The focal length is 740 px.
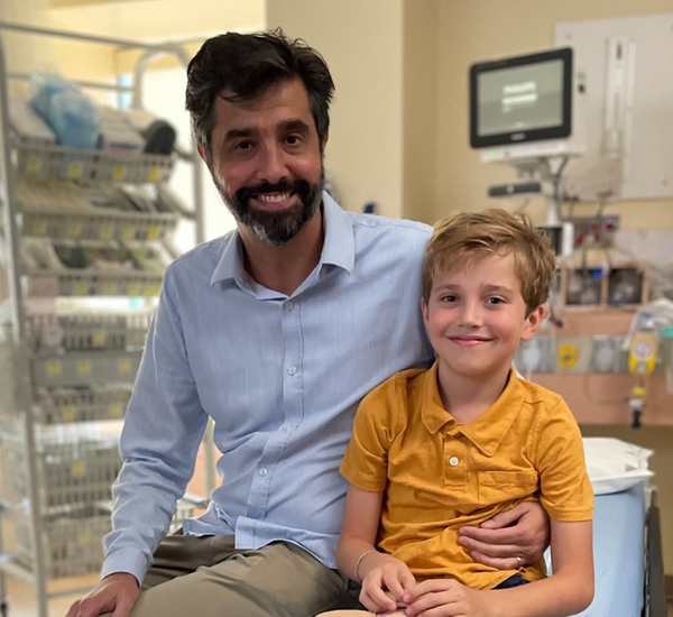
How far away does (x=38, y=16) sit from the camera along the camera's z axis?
4.29 meters

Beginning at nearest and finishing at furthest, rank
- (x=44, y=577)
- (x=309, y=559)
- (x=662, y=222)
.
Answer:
(x=309, y=559), (x=44, y=577), (x=662, y=222)

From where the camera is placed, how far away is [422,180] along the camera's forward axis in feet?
11.5

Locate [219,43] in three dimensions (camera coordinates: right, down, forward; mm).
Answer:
(-213, -483, 1350)

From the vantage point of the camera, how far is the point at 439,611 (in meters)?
1.01

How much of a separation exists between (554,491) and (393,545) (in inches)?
10.9

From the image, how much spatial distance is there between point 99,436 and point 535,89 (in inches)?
85.6

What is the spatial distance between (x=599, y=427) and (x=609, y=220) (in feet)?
3.01

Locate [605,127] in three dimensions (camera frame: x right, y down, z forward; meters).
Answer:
(1.19, -0.80, 3.29)

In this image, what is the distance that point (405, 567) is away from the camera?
3.64 ft

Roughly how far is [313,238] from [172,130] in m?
1.77

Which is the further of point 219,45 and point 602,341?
point 602,341

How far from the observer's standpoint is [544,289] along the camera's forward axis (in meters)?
1.23

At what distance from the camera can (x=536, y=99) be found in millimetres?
2777

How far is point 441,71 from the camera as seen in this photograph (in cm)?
364

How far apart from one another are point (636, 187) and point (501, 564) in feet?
8.46

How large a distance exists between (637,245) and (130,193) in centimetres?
218

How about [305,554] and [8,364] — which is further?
[8,364]

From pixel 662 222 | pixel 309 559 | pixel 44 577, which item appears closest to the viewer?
pixel 309 559

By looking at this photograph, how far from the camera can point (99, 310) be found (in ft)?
9.73

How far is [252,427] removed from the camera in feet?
4.67

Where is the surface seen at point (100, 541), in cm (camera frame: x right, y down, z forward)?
(-92, 90, 288)
